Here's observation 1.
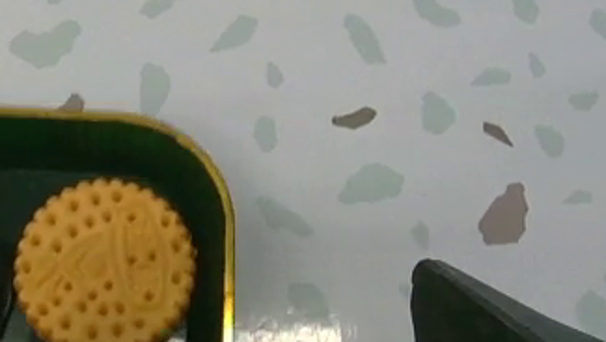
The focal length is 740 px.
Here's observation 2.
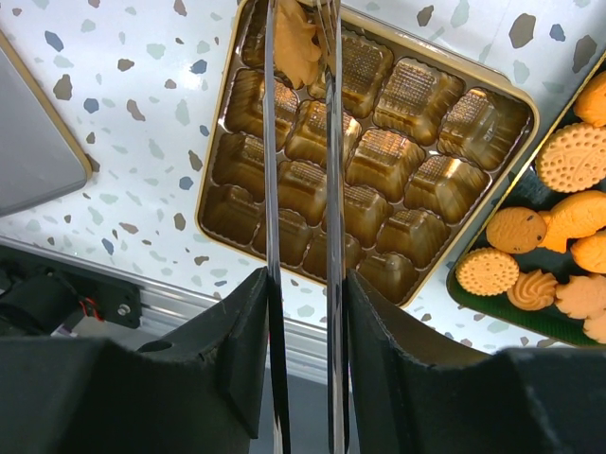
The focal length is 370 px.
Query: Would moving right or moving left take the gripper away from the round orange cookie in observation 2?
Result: Left
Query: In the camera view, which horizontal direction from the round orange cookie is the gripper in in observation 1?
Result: Right
